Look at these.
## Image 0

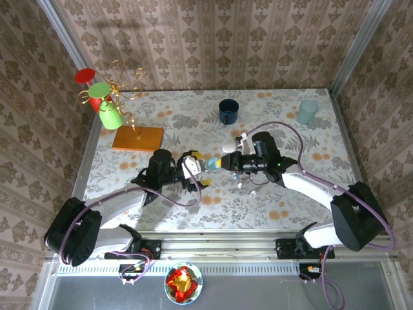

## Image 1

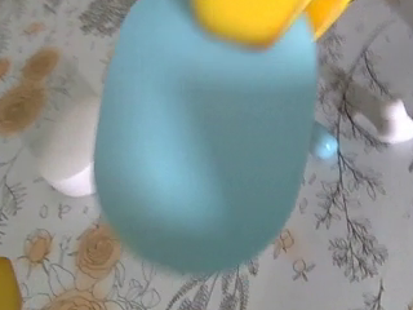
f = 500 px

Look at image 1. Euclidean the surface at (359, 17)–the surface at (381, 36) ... 2.3 cm
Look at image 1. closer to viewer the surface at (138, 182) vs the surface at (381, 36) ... The surface at (138, 182)
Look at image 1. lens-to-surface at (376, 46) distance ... 28.7 cm
